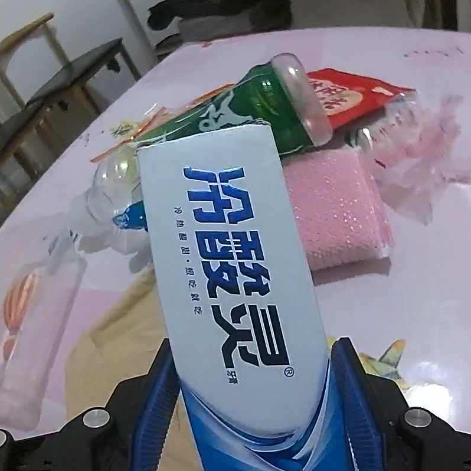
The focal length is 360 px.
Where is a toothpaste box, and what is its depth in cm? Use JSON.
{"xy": [232, 275], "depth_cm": 10.9}
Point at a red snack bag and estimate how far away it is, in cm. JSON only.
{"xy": [347, 97], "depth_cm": 29.3}
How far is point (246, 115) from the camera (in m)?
0.212
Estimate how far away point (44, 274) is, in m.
0.279
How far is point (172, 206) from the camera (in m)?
0.112
